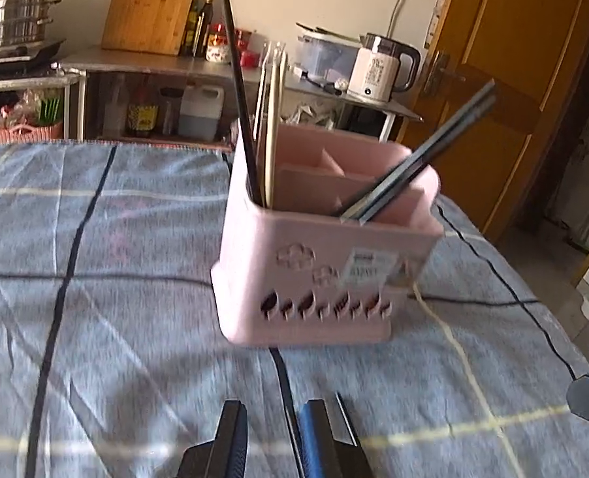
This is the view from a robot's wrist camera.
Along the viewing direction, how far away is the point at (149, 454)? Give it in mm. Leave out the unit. 191
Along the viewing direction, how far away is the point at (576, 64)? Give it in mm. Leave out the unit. 1396
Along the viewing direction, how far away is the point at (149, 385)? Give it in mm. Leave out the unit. 230
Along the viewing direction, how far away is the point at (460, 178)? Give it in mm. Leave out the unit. 1652
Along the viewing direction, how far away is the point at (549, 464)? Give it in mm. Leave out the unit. 245
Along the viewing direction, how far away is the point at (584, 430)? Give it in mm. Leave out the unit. 284
